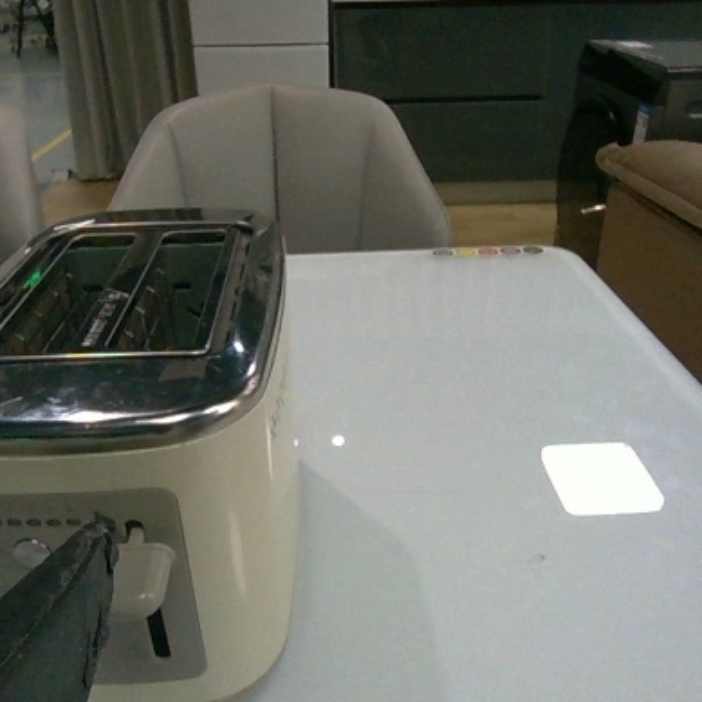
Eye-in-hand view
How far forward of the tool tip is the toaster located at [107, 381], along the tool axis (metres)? 0.157 m
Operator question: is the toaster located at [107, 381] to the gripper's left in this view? Yes
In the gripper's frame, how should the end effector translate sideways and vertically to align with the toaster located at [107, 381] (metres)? Left 0.091 m; down 0.073 m
